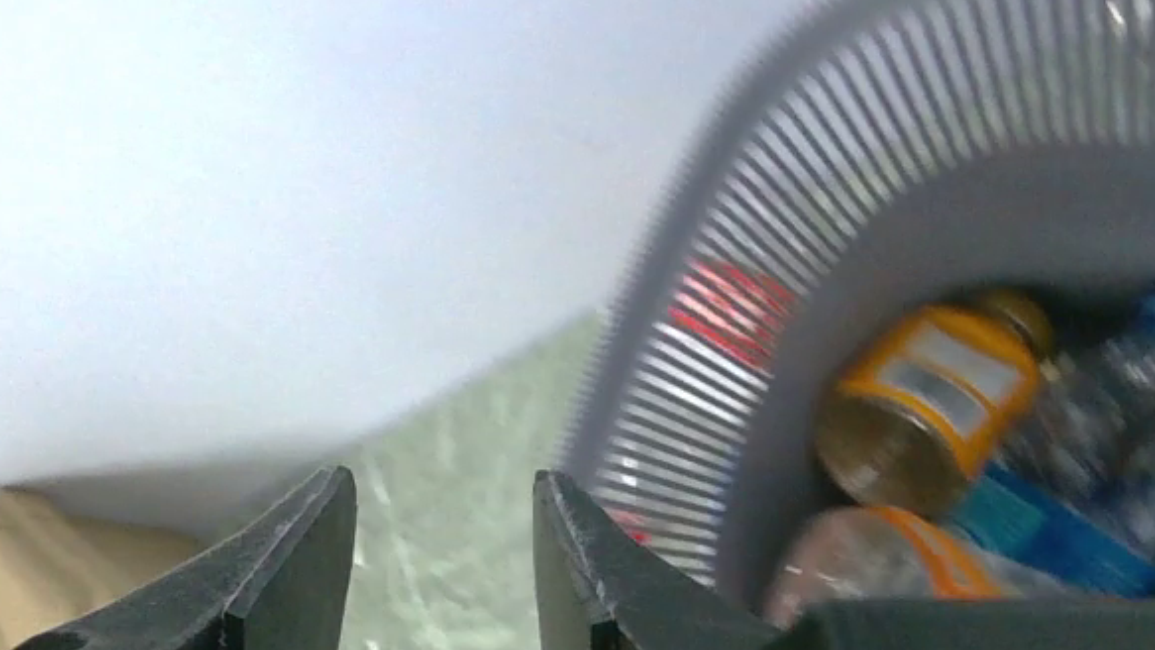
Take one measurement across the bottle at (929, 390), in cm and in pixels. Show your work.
Physical span ≈ 5.8 cm
Edges: (872, 347), (997, 441)
Apparent span = √((997 - 872)² + (441 - 347)²) = 156 px
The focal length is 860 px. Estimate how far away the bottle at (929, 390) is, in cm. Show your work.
Depth = focal length × physical span / apparent span = 860 × 5.8 / 156 = 32.0 cm
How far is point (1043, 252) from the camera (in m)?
0.340
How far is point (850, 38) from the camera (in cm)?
23.9
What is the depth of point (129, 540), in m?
0.729
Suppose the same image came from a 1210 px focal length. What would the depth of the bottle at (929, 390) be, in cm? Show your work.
Depth = focal length × physical span / apparent span = 1210 × 5.8 / 156 = 45.0 cm
